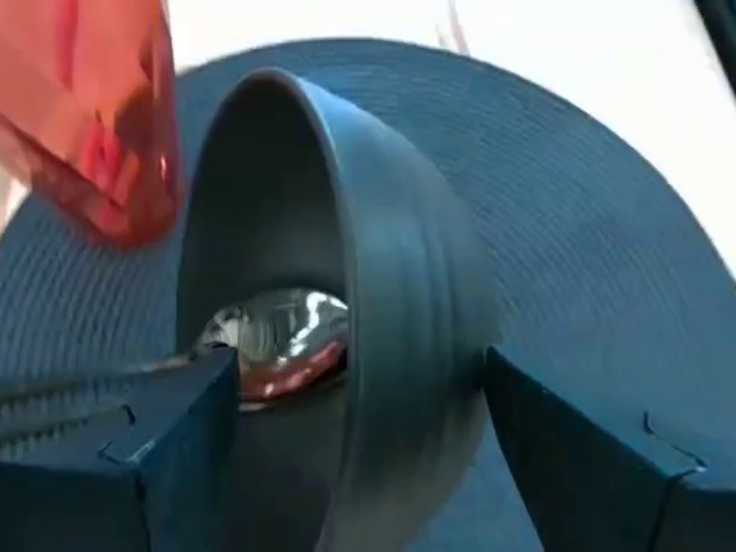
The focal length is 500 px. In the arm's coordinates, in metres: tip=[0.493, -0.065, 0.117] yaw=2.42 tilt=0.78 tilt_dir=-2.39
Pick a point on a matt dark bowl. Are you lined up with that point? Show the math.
Matt dark bowl: pixel (376, 328)
Where the gripper would land if it went straight down: (349, 366)
Error right in the picture ≈ 0.000 m
Error up in the picture ≈ 0.000 m
Picture right, in the arm's axes = (cos(yaw), sin(yaw)) = (cos(2.42), sin(2.42)) = (-0.751, 0.661)
Picture up, in the arm's axes = (-sin(yaw), cos(yaw)) = (-0.661, -0.751)
Move = error right × picture right + error up × picture up = 0.000 × (-0.751, 0.661) + 0.000 × (-0.661, -0.751) = (0.000, 0.000) m
Goal = tip + move = (0.493, -0.065) + (0.000, 0.000) = (0.493, -0.065) m
Length of the move = √(0.000² + 0.000²) = 0.000 m
Lined up (within 0.02 m)? 0.000 < 0.02, so yes
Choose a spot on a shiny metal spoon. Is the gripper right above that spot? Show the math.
Shiny metal spoon: pixel (276, 336)
Where the gripper would land if it went straight down: (349, 366)
Error right in the picture ≈ -0.015 m
Error up in the picture ≈ 0.015 m
Picture right, in the arm's axes = (cos(yaw), sin(yaw)) = (cos(2.42), sin(2.42)) = (-0.751, 0.661)
Picture up, in the arm's axes = (-sin(yaw), cos(yaw)) = (-0.661, -0.751)
Move = error right × picture right + error up × picture up = -0.015 × (-0.751, 0.661) + 0.015 × (-0.661, -0.751) = (0.001, -0.021) m
Goal = tip + move = (0.493, -0.065) + (0.001, -0.021) = (0.494, -0.086) m
Length of the move = √(0.001² + (-0.021)²) = 0.021 m
Lined up (within 0.02 m)? 0.021 ≥ 0.02, so no
